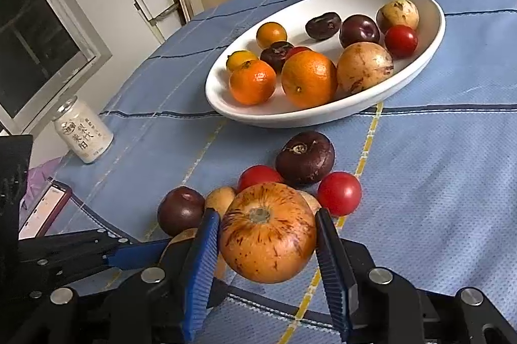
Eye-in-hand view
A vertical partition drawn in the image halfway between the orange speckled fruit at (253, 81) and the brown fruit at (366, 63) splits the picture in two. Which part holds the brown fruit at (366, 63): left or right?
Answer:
right
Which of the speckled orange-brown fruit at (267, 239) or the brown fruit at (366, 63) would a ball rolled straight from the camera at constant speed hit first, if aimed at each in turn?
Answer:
the speckled orange-brown fruit
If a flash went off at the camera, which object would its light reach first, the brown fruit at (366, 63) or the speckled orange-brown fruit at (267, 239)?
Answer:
the speckled orange-brown fruit
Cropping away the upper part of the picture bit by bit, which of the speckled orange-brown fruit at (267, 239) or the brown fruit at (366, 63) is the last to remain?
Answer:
the speckled orange-brown fruit
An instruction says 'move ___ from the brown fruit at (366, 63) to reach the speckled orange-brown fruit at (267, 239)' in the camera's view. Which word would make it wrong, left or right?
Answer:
right
